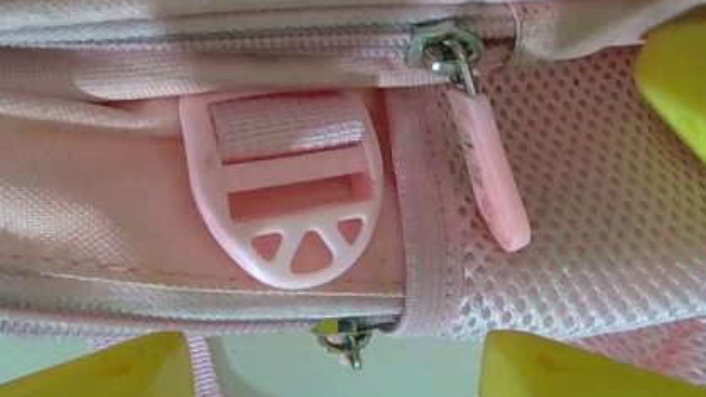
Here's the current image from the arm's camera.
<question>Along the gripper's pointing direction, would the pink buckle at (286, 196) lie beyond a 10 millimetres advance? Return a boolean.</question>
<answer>true</answer>
